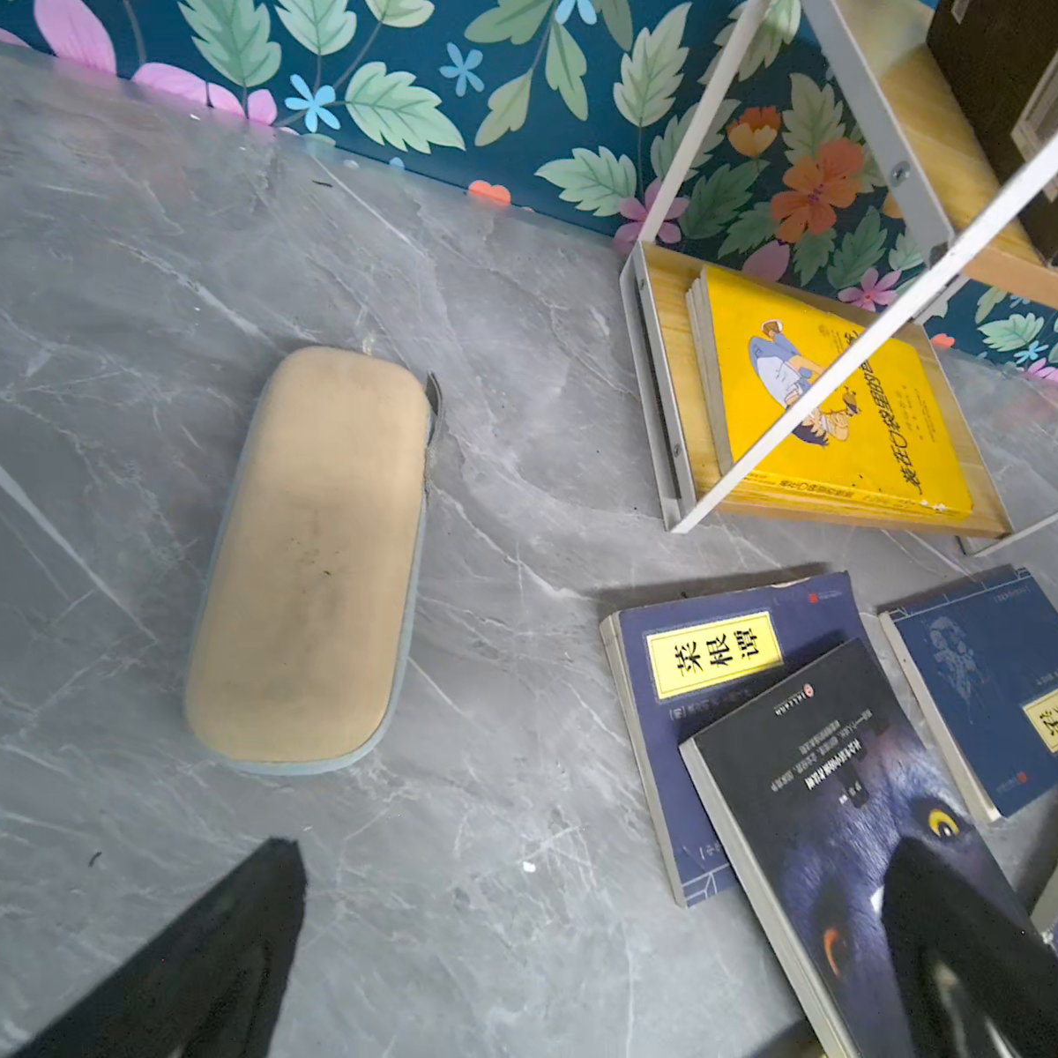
Trimming one side off the image so that the beige case near column 299, row 651 stays in, which side goes, the right or left?
A) right
B) left
A
If the arm slides the yellow label near column 698, row 655 to the left in the image, does that move it away from or toward the navy book near column 1022, row 707?
A) toward
B) away from
B
If the image were rotated by four quarter turns, would the yellow book near column 869, row 453 sit on the right or left?
A) right
B) left
A
Viewing this image upside down (turned, not mirrored), which side of the yellow book near column 869, row 453 is the yellow label near column 698, row 655 on, left or right?
A) right
B) left
A
